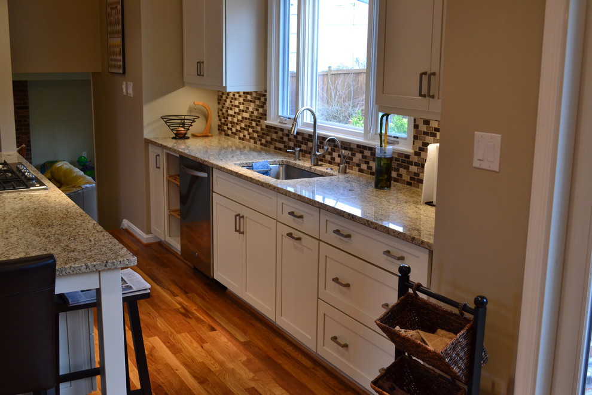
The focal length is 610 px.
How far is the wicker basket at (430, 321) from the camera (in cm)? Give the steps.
Opposite edges: (375, 321), (469, 372)
True size ≈ 33.5 cm
Size in the image = √((469 − 375)² + (372 − 321)²) = 107 px
Distance = focal length × true size / size in the image = 610 × 33.5 / 107 = 191.0 cm
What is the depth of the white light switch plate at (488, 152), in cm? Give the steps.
Opposite edges: (486, 132), (486, 170)
True size ≈ 11.7 cm
Size in the image = 170 − 132 = 38 px
Distance = focal length × true size / size in the image = 610 × 11.7 / 38 = 187.8 cm
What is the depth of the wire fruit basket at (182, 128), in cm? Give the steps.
Opposite edges: (160, 117), (199, 117)
True size ≈ 31.7 cm
Size in the image = 199 − 160 = 39 px
Distance = focal length × true size / size in the image = 610 × 31.7 / 39 = 495.8 cm
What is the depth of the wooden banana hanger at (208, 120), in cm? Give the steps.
Opposite edges: (202, 101), (201, 137)
True size ≈ 29.9 cm
Size in the image = √((202 − 201)² + (137 − 101)²) = 36 px
Distance = focal length × true size / size in the image = 610 × 29.9 / 36 = 506.6 cm
